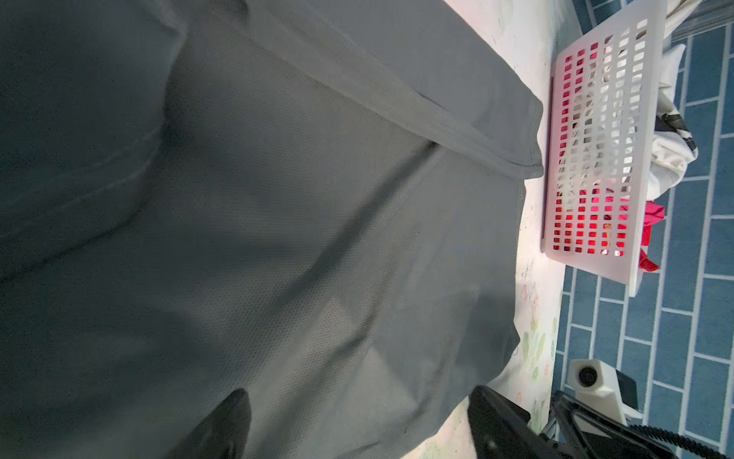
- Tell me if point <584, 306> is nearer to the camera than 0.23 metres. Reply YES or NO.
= NO
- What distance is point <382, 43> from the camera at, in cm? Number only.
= 15.8
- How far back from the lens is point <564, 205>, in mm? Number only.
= 375
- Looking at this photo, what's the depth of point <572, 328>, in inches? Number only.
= 22.9
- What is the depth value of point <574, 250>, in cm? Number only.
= 37.0
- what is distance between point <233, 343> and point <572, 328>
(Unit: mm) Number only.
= 728
